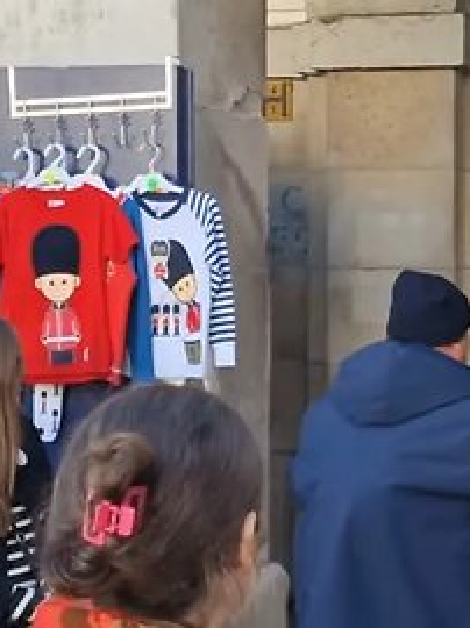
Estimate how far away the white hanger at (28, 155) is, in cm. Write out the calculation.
Endpoints: (22, 121), (33, 179)
Real size ≈ 15.1 cm
Apparent size = √((33 - 22)² + (179 - 121)²) = 59 px
Focal length ≈ 1800 px
Depth = focal length × real size / apparent size = 1800 × 15.1 / 59 = 460.7 cm
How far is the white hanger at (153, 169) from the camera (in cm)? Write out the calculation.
Endpoints: (154, 122), (154, 193)
Real size ≈ 17.8 cm
Apparent size = 193 - 122 = 71 px
Depth = focal length × real size / apparent size = 1800 × 17.8 / 71 = 451.3 cm
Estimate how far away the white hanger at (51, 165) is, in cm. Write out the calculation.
Endpoints: (54, 141), (54, 187)
Real size ≈ 11.7 cm
Apparent size = 187 - 141 = 46 px
Depth = focal length × real size / apparent size = 1800 × 11.7 / 46 = 457.8 cm
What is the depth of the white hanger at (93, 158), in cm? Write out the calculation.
Endpoints: (91, 115), (91, 185)
Real size ≈ 17.7 cm
Apparent size = 185 - 115 = 70 px
Depth = focal length × real size / apparent size = 1800 × 17.7 / 70 = 455.1 cm
